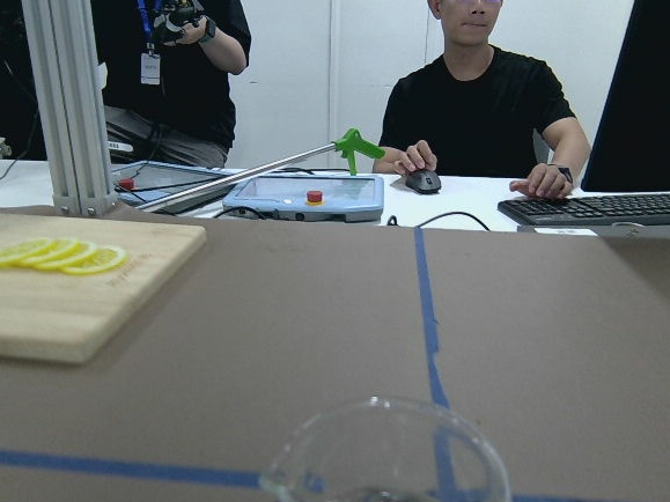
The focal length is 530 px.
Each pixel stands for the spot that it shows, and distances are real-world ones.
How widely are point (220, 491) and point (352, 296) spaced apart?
0.23 m

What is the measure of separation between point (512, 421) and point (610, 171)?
45.5cm

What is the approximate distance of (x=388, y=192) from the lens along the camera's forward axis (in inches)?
45.36

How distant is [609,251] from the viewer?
22.90 inches

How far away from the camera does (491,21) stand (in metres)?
1.36

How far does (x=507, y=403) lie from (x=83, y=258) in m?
0.37

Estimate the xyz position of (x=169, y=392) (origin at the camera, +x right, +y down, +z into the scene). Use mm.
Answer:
(-105, 90, 342)

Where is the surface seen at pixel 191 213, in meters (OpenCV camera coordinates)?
(-0.265, -0.070, 0.988)

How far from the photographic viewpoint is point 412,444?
198 mm

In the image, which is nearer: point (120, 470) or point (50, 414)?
point (120, 470)

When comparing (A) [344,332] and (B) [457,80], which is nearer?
(A) [344,332]

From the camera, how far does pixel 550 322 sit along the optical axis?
0.43 m

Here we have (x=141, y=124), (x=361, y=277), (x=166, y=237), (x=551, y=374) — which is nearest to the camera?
(x=551, y=374)

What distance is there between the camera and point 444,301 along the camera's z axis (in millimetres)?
464

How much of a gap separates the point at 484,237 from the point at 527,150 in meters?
0.90

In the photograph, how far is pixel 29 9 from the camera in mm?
557

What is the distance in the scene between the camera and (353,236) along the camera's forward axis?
1.993ft
